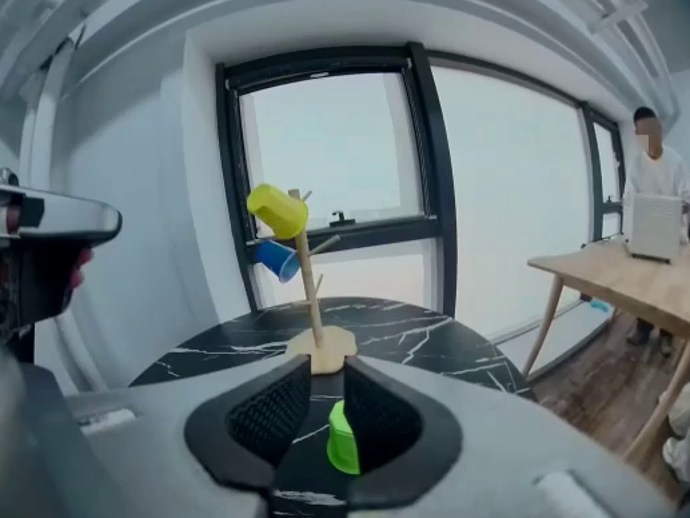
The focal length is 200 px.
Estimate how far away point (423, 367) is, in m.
0.315
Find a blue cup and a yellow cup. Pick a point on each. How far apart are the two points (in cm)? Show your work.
Blue cup: pixel (282, 259), depth ≈ 36.7 cm
Yellow cup: pixel (286, 214), depth ≈ 28.8 cm
Gap in the image plane ≈ 7.3 cm
Depth gap = 36.7 − 28.8 = 7.9 cm
Total distance = √(gap in the image plane² + depth gap²) = √(7.3² + 7.9²) = 10.8 cm
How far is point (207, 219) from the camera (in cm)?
61.5
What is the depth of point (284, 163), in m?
0.866
